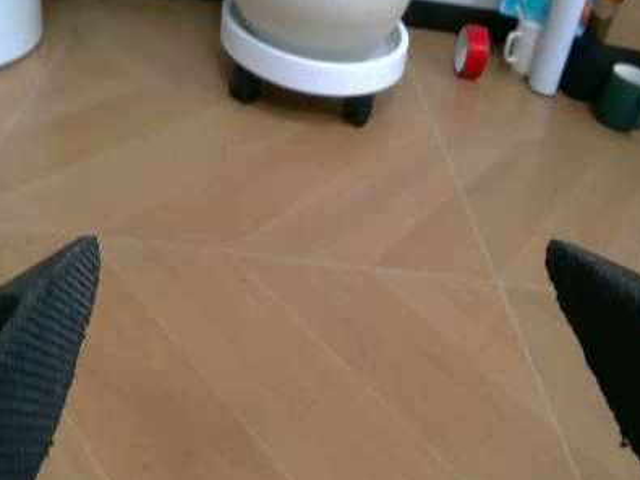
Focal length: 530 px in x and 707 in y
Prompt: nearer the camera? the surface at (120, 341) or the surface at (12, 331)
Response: The surface at (12, 331)

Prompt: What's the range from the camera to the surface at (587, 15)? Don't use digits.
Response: One hundred thirty centimetres

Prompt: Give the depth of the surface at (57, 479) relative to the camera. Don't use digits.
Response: Fifty centimetres

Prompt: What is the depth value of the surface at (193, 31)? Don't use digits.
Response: One hundred twenty-six centimetres

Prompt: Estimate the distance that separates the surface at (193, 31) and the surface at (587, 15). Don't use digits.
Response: Ninety-four centimetres

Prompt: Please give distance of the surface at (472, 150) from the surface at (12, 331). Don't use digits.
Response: One hundred nine centimetres

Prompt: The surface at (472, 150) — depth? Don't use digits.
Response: One hundred nine centimetres

